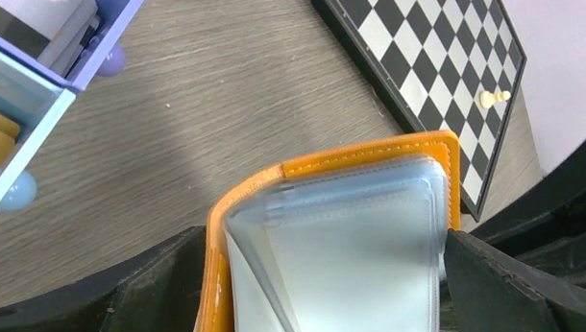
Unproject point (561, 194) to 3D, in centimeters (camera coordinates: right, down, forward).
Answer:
(10.7, 1.1, 15.4)

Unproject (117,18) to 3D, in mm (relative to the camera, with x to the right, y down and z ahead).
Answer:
(-71, -60, 180)

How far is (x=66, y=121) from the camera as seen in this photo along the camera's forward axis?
234mm

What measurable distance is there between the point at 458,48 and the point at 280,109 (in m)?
0.27

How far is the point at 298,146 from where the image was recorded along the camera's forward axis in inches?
13.13

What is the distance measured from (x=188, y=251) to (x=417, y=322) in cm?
9.1

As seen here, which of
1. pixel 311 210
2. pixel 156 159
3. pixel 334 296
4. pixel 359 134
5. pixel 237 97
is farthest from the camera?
pixel 359 134

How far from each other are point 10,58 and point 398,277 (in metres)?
0.16

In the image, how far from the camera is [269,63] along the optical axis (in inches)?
12.77

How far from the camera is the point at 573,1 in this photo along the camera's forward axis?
1.890 ft

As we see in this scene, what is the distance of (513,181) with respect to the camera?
593mm

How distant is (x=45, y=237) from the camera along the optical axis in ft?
0.72

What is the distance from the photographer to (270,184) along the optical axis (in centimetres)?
12.9

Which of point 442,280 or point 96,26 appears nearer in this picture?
point 442,280

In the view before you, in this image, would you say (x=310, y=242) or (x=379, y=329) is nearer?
(x=310, y=242)

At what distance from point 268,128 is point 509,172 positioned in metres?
0.44

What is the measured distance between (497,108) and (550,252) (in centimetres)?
43.7

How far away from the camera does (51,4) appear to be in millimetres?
218

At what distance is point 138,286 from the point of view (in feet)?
0.32

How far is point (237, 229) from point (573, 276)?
4.62 inches

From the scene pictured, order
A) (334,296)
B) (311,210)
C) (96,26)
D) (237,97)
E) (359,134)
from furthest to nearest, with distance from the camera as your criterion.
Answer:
(359,134)
(237,97)
(96,26)
(334,296)
(311,210)

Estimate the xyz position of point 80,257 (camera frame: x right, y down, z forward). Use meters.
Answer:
(-0.112, 0.049, 0.229)

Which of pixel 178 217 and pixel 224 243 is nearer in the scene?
pixel 224 243
